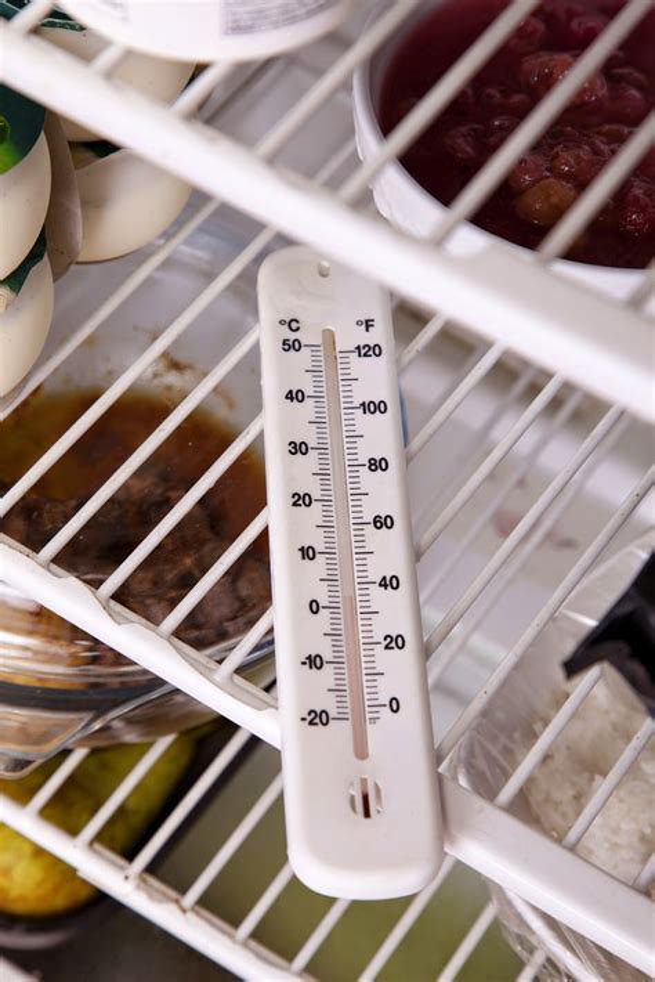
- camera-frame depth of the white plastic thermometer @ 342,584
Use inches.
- 21.6 inches
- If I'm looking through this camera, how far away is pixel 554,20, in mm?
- 604 millimetres
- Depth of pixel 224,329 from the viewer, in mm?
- 713 millimetres
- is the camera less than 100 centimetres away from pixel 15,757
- yep
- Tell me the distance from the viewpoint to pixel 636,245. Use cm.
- 55.6 centimetres
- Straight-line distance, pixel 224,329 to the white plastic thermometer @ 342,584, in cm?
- 19.3 centimetres
